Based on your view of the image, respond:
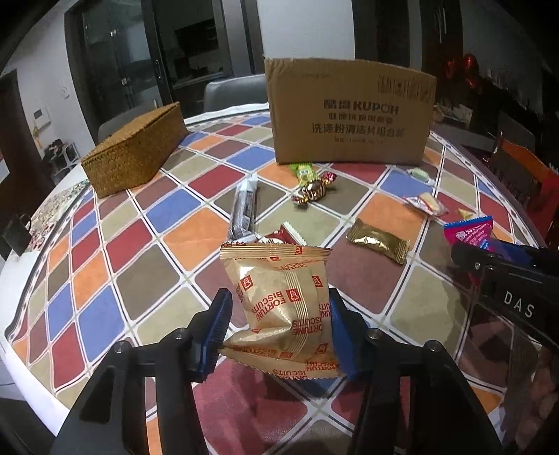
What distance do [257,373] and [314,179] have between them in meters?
0.214

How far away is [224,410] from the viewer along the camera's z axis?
0.347 ft

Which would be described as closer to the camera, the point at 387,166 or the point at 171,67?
the point at 387,166

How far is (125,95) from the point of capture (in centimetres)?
110.8

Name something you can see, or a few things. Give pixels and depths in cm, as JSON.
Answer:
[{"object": "red-gold twisted candy", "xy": [312, 193], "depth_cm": 22.9}, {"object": "woven basket", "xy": [136, 150], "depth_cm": 28.3}, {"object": "gold foil packet", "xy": [378, 240], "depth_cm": 18.1}, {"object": "dark long bar", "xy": [242, 208], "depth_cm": 21.3}, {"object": "checkered tablecloth", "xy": [139, 245], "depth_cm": 21.9}, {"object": "cardboard box", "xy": [349, 112], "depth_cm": 22.5}]

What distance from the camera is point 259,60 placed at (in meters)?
1.006

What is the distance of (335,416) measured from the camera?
3.83 inches

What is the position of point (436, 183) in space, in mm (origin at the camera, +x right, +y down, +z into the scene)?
(235, -81, 244)

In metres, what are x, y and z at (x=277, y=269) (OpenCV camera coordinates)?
(0.000, 0.015, 0.104)

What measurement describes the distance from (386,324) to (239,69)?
5.473 ft

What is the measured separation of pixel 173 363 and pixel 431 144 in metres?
0.517

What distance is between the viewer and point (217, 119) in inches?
21.22

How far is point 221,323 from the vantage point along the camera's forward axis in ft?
0.292

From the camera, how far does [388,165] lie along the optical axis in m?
0.280

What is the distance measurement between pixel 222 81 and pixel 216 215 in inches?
25.70

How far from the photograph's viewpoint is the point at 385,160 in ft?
0.898

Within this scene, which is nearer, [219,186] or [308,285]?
[308,285]

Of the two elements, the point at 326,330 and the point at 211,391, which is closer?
the point at 326,330
